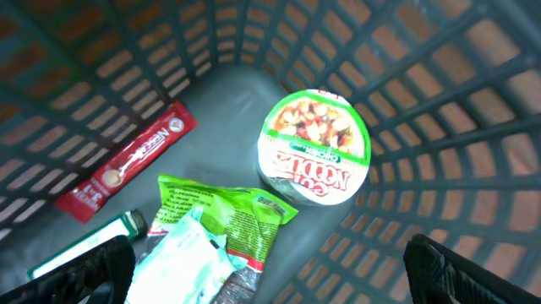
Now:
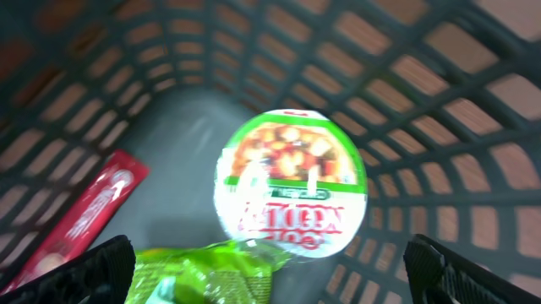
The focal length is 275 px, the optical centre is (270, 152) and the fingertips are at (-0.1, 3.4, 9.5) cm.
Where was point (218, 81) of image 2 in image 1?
[268, 63]
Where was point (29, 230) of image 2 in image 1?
[103, 147]
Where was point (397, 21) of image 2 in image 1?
[416, 39]
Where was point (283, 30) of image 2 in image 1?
[332, 31]
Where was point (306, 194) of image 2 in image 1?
[323, 155]
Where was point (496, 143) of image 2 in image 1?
[472, 142]
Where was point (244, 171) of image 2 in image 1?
[282, 129]
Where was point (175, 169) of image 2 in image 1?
[217, 127]
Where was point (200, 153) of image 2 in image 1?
[240, 118]
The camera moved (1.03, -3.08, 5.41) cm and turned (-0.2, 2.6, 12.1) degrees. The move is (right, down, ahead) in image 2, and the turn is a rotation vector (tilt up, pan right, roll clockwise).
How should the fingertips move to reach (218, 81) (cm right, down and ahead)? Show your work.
Same point in image 1: (268, 63)
Lens distortion: small
With the camera's turn undone = (268, 63) rotated by (0.2, -2.6, -12.1) degrees = (237, 65)
Disparity in x = 237 - 218 = 19 px
Pixels from centre = 237 - 270 = -33 px
Depth = (focal length × move right - pixels from centre × move ahead) / disparity = (275 × 1.03 - (-33) × 5.41) / 19 = (283.25 - (-178.53)) / 19 = 461.78 / 19 = 24.3 cm
Right of the camera = (x - centre x) × depth / focal length = (218 - 270) × 24.3 / 275 = -4.6 cm
Down from the camera = (y - centre y) × depth / focal length = (81 - 152) × 24.3 / 275 = -6.3 cm
Offset = (right, down, depth) - fingertips = (-4.6, -6.3, 24.3) - (-0.1, 3.4, 9.5) = (-4.5, -9.7, 14.8) cm
Between the fingers? no
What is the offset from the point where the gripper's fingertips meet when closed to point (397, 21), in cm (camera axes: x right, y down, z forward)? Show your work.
Same point in image 1: (416, 39)
Lens distortion: small
With the camera's turn undone = (416, 39) rotated by (0.2, -2.6, -12.1) degrees = (374, 14)
Disparity in x = 374 - 397 = -23 px
Pixels from centre = 374 - 270 = 104 px
Depth = (focal length × move right - pixels from centre × move ahead) / disparity = (275 × 1.03 - 104 × 5.41) / (-23) = (283.25 - 562.64) / (-23) = -279.39 / (-23) = 12.1 cm
Right of the camera = (x - centre x) × depth / focal length = (397 - 270) × 12.1 / 275 = 5.6 cm
Down from the camera = (y - centre y) × depth / focal length = (21 - 152) × 12.1 / 275 = -5.8 cm
Offset = (right, down, depth) - fingertips = (5.6, -5.8, 12.1) - (-0.1, 3.4, 9.5) = (5.7, -9.2, 2.6) cm
Between the fingers? no
